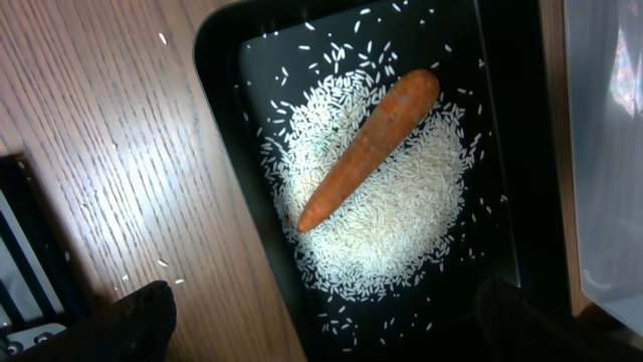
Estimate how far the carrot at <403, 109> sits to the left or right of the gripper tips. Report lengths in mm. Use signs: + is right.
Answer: +48
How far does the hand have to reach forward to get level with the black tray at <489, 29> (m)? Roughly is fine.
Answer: 0.16
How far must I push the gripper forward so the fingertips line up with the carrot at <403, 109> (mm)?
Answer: 122
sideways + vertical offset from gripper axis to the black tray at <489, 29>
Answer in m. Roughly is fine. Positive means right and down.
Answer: +0.11, -0.07
